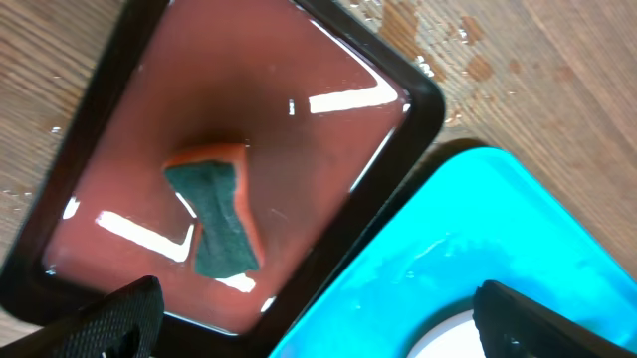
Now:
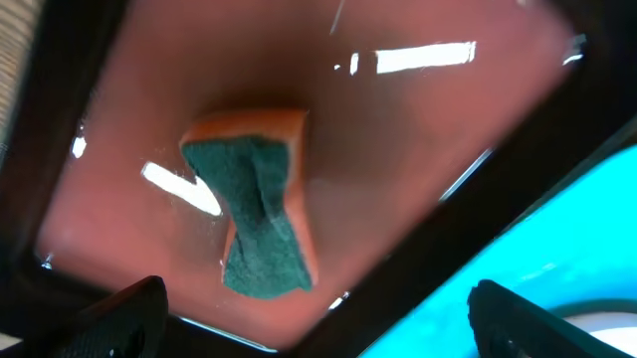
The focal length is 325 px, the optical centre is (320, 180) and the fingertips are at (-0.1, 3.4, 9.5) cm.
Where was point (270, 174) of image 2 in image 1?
[223, 185]
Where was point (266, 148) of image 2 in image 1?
[220, 167]
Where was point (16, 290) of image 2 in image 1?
[29, 293]
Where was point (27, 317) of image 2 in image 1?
[39, 313]
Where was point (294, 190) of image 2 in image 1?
[241, 196]
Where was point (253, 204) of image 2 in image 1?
[213, 206]
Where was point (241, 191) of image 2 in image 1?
[205, 197]
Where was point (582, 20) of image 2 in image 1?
[403, 83]
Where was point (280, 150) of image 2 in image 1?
[229, 168]
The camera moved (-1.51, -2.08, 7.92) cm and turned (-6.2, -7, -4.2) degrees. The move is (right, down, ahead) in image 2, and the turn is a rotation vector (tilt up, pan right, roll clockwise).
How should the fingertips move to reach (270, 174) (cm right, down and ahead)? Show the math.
In image 1: (223, 185)
Lens distortion: small
Without the rotation = (223, 185) rotated by (6.2, 7, 4.2) degrees = (266, 145)
Shift in y = 145 - 174 = -29 px
Pixels from centre = 145 - 180 = -35 px
Depth = (focal length × move down - pixels from centre × move ahead) / shift = (325 × (-2.08) - (-35) × 7.92) / (-29) = (-676 - (-277.2)) / (-29) = -398.8 / (-29) = 13.8 cm
Right of the camera = (x - centre x) × depth / focal length = (270 - 320) × 13.8 / 325 = -2.1 cm
Down from the camera = (y - centre y) × depth / focal length = (174 - 180) × 13.8 / 325 = -0.3 cm
Offset = (right, down, depth) - fingertips = (-2.1, -0.3, 13.8) - (-0.1, 3.4, 9.5) = (-2.0, -3.7, 4.3) cm
Would closing now pinch that exact spot? no
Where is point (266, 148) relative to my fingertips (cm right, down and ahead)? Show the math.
In image 1: (220, 167)
Lens distortion: small
Without the rotation = (220, 167) rotated by (6.2, 7, 4.2) degrees = (264, 127)
Shift in y = 127 - 148 = -21 px
Pixels from centre = 127 - 180 = -53 px
Depth = (focal length × move down - pixels from centre × move ahead) / shift = (325 × (-2.08) - (-53) × 7.92) / (-21) = (-676 - (-419.76)) / (-21) = -256.24 / (-21) = 12.2 cm
Right of the camera = (x - centre x) × depth / focal length = (266 - 320) × 12.2 / 325 = -2.0 cm
Down from the camera = (y - centre y) × depth / focal length = (148 - 180) × 12.2 / 325 = -1.2 cm
Offset = (right, down, depth) - fingertips = (-2.0, -1.2, 12.2) - (-0.1, 3.4, 9.5) = (-1.9, -4.6, 2.7) cm
Would closing now pinch that exact spot? no
